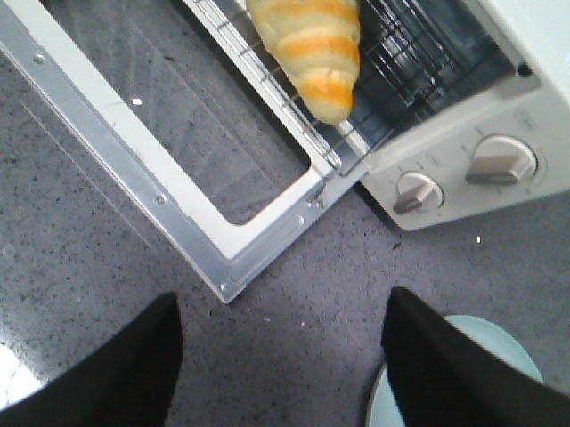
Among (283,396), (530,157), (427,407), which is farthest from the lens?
(283,396)

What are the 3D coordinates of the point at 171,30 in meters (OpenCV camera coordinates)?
(-0.097, -0.144, 0.365)

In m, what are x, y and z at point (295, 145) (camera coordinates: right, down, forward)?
(0.006, -0.053, 0.388)

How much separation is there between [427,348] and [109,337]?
0.258 meters

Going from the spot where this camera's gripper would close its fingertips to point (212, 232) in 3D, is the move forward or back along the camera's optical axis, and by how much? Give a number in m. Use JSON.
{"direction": "forward", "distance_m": 0.188}

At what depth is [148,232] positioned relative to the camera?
0.319 metres

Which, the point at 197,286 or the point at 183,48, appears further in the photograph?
the point at 183,48

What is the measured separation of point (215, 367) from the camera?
31.6cm

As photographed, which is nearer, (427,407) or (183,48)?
(427,407)

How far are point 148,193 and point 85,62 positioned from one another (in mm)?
97

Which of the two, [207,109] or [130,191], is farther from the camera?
[207,109]

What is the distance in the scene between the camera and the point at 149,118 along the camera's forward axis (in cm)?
33.8

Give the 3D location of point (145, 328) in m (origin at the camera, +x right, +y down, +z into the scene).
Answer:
(-0.030, 0.026, 0.092)

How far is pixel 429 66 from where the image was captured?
16.61 inches

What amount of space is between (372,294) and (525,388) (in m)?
0.323

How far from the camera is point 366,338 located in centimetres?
37.2

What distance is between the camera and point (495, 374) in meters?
0.074

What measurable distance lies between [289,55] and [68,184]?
0.175m

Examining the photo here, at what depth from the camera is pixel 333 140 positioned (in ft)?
1.169

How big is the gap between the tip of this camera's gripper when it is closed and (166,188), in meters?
0.204

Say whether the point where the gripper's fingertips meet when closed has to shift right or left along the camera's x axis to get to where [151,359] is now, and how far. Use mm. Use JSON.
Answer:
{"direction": "left", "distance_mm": 28}

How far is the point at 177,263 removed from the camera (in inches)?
12.70

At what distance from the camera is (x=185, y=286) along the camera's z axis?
1.054 ft

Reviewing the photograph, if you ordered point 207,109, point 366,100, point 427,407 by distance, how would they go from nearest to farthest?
point 427,407 < point 207,109 < point 366,100

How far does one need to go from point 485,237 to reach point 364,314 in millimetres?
176

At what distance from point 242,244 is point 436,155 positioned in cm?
15.0

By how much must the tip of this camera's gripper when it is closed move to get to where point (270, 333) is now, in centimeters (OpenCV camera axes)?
(-1.5, 6.8, 22.2)
